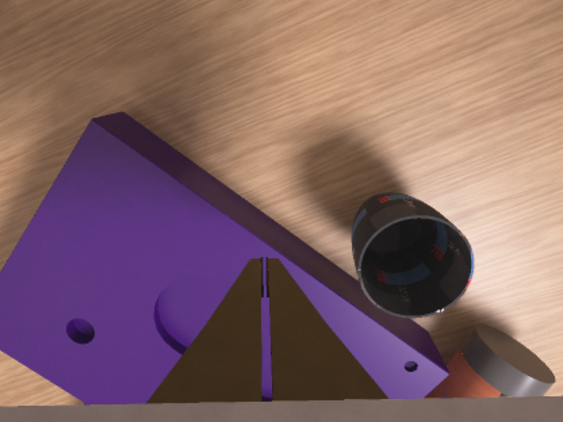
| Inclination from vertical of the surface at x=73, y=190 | 90° |
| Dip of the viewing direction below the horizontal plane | 71° |
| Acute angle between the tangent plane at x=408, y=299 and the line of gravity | 2° |
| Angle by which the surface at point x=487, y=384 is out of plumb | 49° |
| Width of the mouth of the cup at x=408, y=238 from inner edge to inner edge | 5 centimeters |
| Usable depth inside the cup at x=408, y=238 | 5 centimeters |
